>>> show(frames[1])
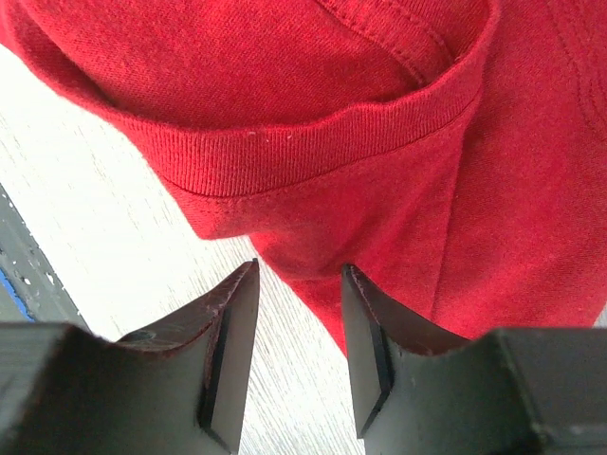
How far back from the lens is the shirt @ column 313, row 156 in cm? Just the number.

9.2

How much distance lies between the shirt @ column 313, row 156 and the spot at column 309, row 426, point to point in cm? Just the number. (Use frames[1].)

21.9

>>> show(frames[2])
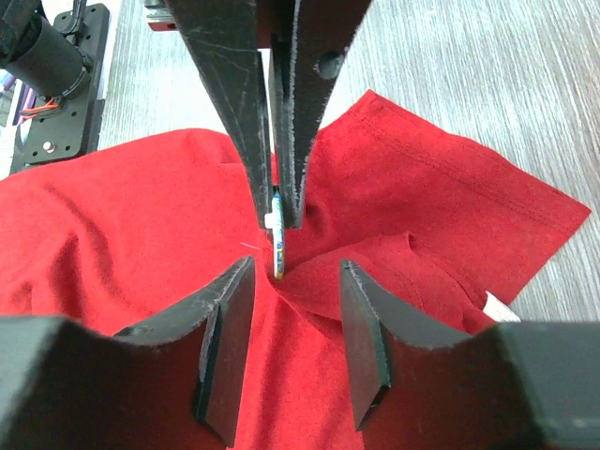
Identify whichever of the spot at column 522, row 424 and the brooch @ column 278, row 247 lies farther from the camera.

brooch @ column 278, row 247

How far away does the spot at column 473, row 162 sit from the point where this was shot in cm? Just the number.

27.2

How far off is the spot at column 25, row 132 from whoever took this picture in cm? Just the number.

38.9

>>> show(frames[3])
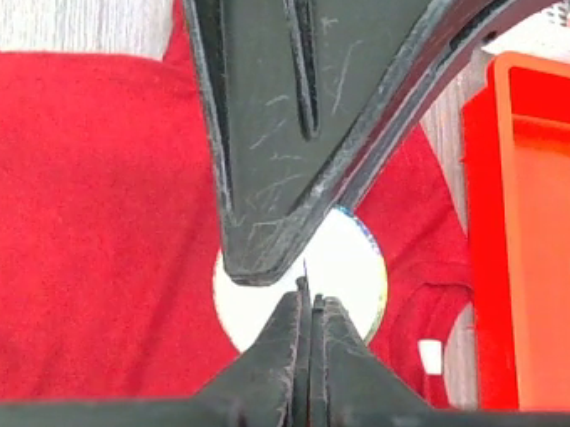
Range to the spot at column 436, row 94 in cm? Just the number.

16.4

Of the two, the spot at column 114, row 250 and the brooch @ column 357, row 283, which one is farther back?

spot at column 114, row 250

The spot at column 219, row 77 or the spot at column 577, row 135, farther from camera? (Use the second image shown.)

spot at column 577, row 135

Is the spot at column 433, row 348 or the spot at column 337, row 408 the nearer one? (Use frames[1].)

spot at column 433, row 348

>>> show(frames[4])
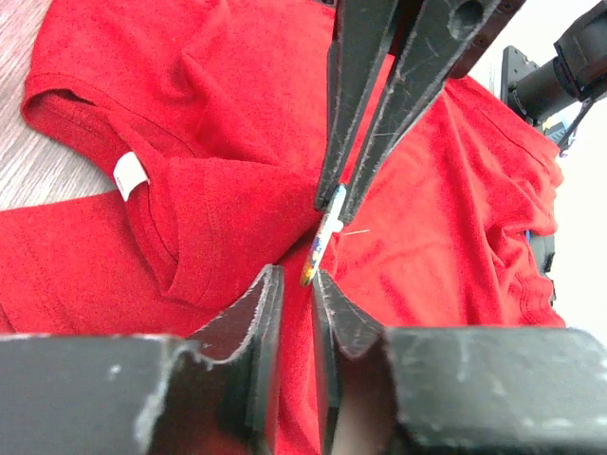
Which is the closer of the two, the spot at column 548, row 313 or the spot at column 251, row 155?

spot at column 251, row 155

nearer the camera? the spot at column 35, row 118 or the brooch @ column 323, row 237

brooch @ column 323, row 237

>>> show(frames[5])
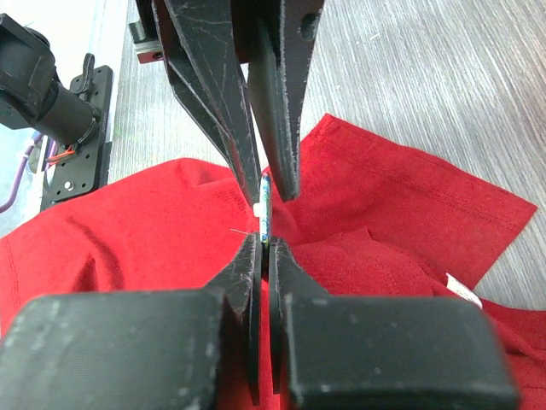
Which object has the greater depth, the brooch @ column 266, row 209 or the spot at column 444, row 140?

spot at column 444, row 140

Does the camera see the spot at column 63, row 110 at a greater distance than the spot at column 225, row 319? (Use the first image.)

yep

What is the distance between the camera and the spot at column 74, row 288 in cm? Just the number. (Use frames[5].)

33.7

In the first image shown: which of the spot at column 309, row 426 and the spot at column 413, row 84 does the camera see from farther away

spot at column 309, row 426

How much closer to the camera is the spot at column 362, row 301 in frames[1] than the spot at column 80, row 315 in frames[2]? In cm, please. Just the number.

20.2

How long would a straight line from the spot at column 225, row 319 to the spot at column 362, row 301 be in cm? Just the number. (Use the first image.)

3.7

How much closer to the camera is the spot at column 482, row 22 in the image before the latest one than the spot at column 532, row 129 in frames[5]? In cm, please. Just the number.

15.5

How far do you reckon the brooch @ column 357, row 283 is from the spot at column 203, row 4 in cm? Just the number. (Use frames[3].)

7.2

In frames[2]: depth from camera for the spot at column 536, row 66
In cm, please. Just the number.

28.6

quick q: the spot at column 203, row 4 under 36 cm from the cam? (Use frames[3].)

yep

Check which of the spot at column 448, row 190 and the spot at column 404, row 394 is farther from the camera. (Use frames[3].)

spot at column 448, row 190

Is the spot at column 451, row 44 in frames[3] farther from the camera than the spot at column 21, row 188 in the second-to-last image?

nope

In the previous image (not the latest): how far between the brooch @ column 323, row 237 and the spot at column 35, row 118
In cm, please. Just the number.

22.2

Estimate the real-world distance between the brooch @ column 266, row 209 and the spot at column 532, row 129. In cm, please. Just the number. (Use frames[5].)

24.3

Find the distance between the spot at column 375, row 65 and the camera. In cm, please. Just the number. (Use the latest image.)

32.7

